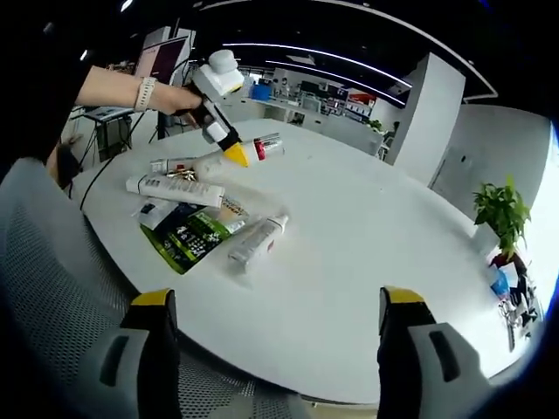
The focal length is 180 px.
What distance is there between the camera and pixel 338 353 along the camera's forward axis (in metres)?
0.142

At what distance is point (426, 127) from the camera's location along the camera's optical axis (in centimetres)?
170.5

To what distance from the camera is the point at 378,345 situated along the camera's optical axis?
0.150m

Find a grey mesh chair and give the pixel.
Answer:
(52,288)

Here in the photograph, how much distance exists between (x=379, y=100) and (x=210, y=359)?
236.25 inches

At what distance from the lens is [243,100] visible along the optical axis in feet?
7.940

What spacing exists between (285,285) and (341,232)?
15.8cm

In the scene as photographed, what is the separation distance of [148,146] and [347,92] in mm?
5124

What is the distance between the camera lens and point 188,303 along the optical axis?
6.17 inches

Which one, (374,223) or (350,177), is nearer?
(374,223)

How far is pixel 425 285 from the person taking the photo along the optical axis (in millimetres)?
241

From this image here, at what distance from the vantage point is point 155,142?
459mm

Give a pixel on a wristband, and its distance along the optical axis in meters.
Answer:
(144, 92), 0.168 meters

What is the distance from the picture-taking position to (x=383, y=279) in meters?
0.240

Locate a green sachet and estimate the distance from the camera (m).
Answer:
[188, 239], 0.220 m

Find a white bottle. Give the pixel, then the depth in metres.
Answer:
[256, 239], 0.219 metres

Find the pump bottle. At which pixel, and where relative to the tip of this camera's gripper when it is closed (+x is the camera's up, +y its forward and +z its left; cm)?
(262, 146), offset (16.5, 18.0, 3.9)

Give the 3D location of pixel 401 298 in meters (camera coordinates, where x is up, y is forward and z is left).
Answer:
(-0.050, 0.076, -0.068)

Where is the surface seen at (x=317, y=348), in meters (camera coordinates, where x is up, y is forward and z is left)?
(-0.144, 0.146, -0.040)

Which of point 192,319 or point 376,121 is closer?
point 192,319

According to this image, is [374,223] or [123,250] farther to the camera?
[374,223]

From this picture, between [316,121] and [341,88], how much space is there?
3.053 metres
